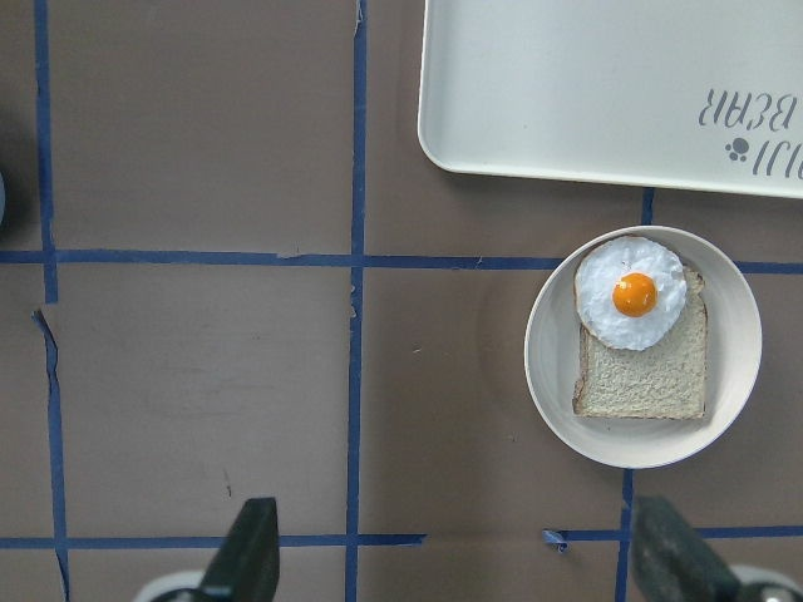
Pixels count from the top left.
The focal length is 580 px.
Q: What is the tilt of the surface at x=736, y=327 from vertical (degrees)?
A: 49°
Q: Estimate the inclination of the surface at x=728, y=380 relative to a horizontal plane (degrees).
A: 42°
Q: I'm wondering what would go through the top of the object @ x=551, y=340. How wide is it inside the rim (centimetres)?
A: 18.9 cm
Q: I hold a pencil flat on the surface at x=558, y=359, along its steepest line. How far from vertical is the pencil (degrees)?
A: 78°
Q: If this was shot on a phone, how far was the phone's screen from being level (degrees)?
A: 7°
